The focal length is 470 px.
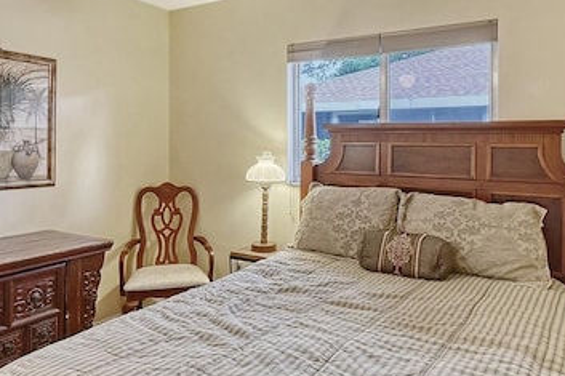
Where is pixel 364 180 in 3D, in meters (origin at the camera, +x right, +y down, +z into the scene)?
(0.50, -0.06, 2.89)

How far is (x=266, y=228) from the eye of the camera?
331 centimetres

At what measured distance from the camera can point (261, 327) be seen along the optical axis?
1.65 metres

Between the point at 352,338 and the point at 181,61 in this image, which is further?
the point at 181,61

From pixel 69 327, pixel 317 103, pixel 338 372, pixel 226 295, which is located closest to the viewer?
pixel 338 372

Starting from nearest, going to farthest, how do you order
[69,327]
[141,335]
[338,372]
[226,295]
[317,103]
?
1. [338,372]
2. [141,335]
3. [226,295]
4. [69,327]
5. [317,103]

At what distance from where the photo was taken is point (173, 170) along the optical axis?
12.8 feet

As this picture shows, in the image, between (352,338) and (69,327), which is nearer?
(352,338)

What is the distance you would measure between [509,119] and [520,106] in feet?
0.28

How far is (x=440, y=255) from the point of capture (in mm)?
2174

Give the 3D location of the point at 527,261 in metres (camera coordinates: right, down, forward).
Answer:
(1.09, 0.32, 2.15)

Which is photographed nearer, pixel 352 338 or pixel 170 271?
pixel 352 338

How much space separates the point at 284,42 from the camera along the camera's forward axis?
127 inches

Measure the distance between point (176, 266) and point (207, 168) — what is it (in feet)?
2.52

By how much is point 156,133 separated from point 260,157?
106 centimetres

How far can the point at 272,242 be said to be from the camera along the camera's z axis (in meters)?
3.40

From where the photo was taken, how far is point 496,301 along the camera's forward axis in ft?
6.15

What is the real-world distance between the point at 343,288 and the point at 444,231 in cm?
65

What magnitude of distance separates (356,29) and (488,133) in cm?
105

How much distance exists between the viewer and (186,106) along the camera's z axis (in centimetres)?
377

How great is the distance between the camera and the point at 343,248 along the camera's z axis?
2.54 meters

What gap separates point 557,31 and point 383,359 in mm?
1946

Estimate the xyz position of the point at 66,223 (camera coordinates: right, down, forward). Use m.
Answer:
(-1.45, 0.22, 3.19)
